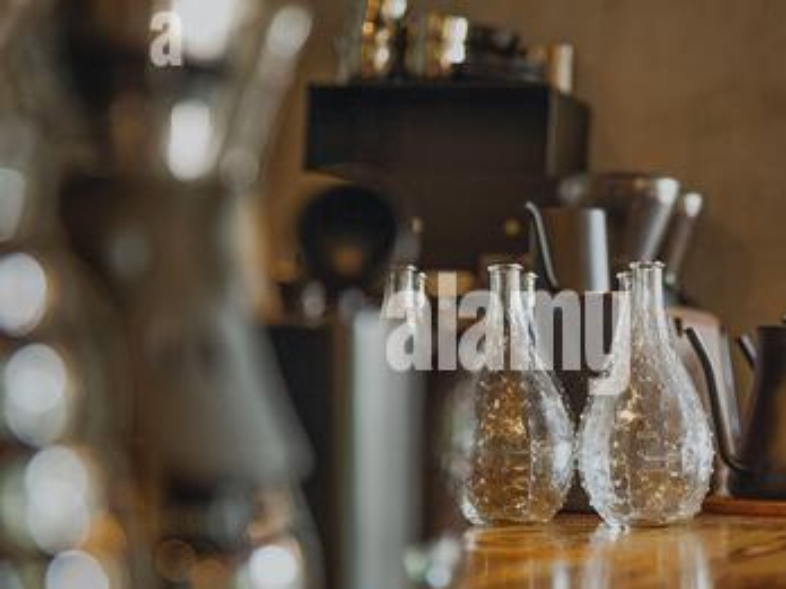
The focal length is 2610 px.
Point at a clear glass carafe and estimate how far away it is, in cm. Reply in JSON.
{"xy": [644, 418], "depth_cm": 200.6}
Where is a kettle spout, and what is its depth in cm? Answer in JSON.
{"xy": [717, 402], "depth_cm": 227.0}
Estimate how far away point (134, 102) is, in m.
1.22
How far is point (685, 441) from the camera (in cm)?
201.5
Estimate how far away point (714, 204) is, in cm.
294.6
